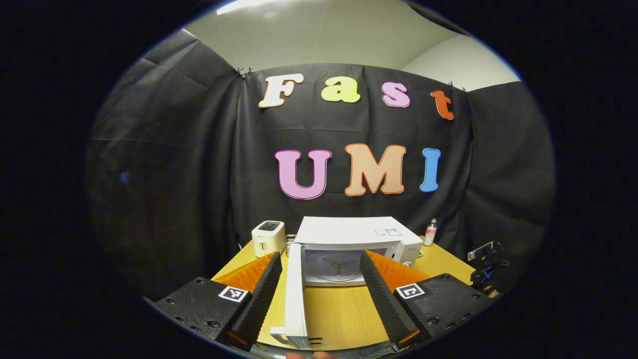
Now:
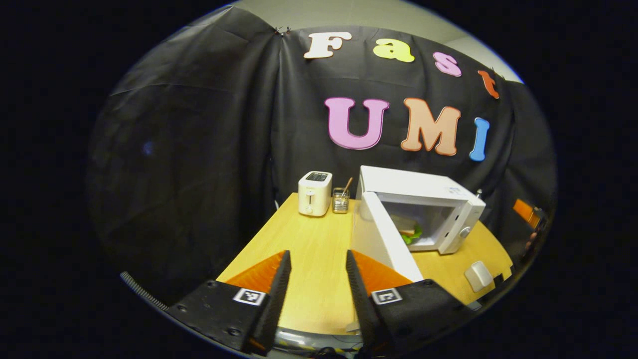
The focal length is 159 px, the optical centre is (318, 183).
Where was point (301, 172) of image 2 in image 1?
[257, 222]
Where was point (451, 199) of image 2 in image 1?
[382, 242]
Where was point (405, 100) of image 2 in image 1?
[347, 148]
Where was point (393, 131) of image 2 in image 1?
[337, 179]
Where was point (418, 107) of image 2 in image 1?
[360, 153]
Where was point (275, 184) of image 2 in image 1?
[236, 230]
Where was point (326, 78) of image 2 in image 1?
[276, 130]
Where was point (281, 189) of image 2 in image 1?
[242, 235]
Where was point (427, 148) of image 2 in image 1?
[372, 191]
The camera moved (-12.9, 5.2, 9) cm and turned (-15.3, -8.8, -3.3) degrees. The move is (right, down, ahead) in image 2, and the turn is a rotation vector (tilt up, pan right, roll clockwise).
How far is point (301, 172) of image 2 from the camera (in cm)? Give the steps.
Match in image 1: (257, 222)
Lens distortion: too large to triangulate
Depth ~ 84.4 cm
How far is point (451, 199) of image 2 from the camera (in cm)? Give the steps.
Match in image 1: (382, 242)
Lens distortion: too large to triangulate
Depth ~ 32.0 cm
